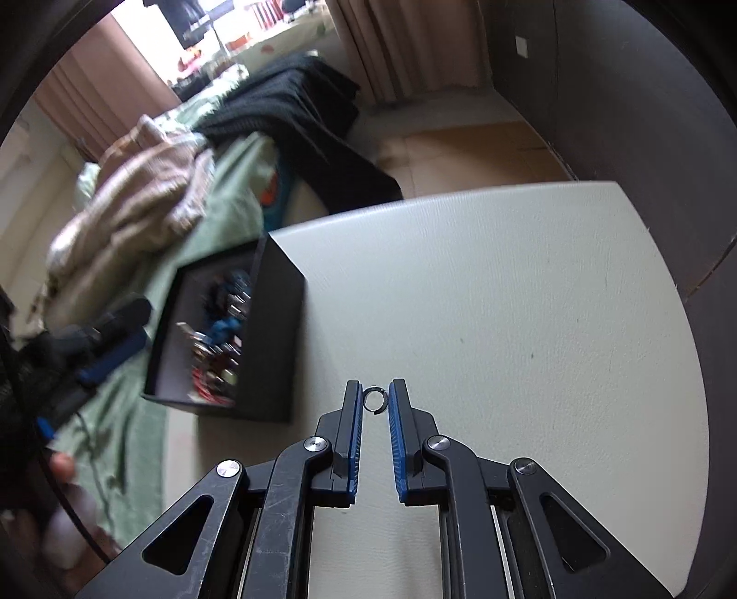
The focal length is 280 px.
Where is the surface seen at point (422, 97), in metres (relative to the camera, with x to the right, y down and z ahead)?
(0.255, -1.127, 1.127)

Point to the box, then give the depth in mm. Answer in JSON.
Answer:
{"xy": [272, 332], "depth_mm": 175}

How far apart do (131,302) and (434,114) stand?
1.37m

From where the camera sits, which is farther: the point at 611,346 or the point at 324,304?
the point at 324,304

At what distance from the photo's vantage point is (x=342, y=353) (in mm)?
186

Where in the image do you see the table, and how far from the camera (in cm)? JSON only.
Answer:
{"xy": [506, 299], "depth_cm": 16.6}

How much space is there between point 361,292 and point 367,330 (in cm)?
3.0

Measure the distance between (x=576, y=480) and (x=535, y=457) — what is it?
32 mm

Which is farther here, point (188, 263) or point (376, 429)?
point (188, 263)

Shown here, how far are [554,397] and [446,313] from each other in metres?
0.09

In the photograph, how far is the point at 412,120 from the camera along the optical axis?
41.79 inches

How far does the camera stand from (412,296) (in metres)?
0.19

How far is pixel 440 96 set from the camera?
1106 mm

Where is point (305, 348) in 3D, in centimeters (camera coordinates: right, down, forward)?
(-4.7, 2.2, 19.7)

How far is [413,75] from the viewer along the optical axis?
3.303ft

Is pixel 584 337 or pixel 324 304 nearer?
pixel 584 337

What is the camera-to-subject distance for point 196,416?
199mm

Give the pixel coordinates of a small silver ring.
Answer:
[374,398]

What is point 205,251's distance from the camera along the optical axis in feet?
1.05

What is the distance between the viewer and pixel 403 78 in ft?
3.32
